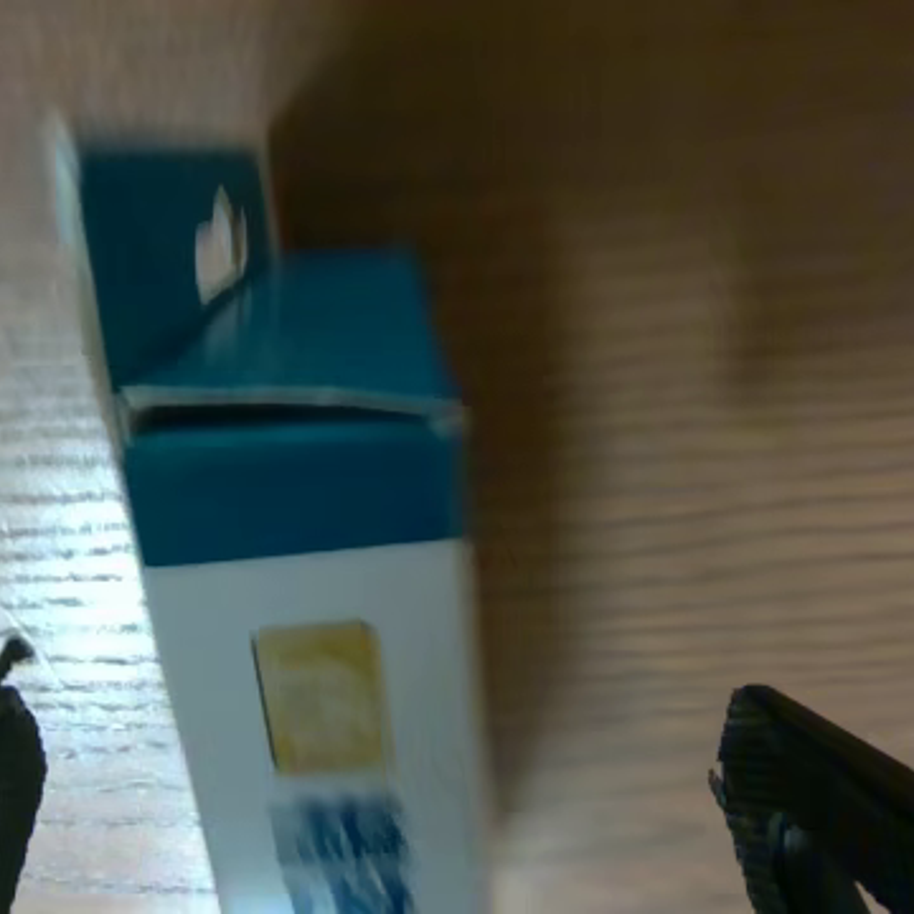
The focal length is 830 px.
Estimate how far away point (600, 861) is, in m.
0.154
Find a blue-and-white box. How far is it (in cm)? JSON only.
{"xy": [283, 402], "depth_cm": 4.7}
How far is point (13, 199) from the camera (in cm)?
11.8
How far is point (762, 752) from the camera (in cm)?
8.6
